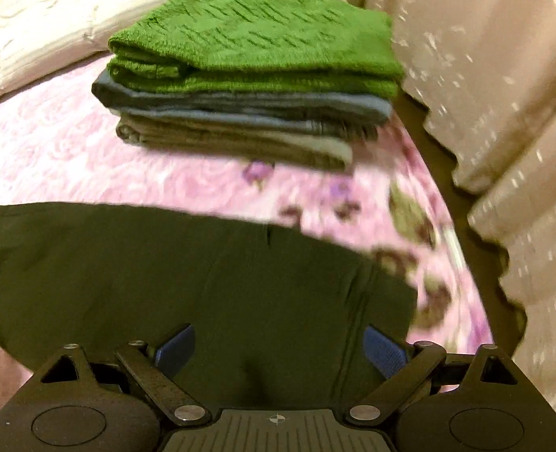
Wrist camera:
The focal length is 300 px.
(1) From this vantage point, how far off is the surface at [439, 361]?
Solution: 7.3 centimetres
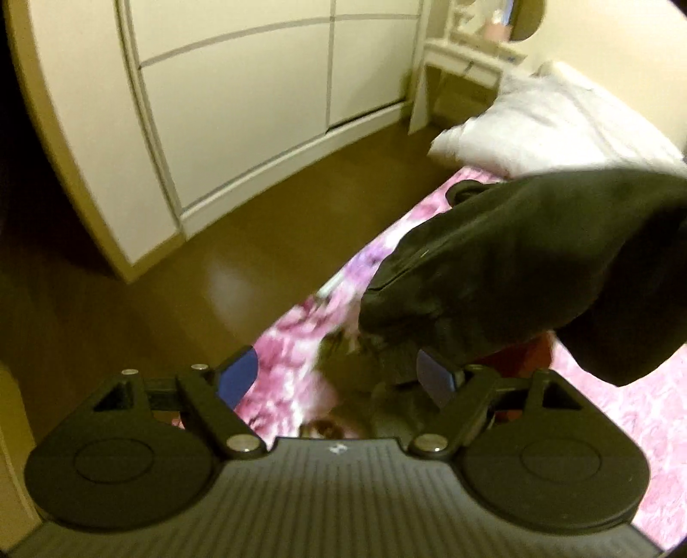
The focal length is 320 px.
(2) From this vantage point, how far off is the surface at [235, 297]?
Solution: 115.6 centimetres
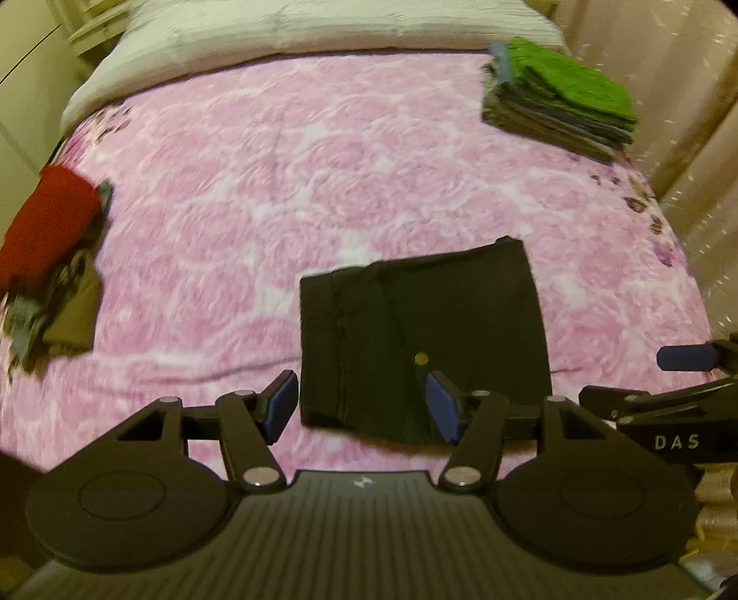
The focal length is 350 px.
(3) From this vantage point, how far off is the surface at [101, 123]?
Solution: 65.6 centimetres
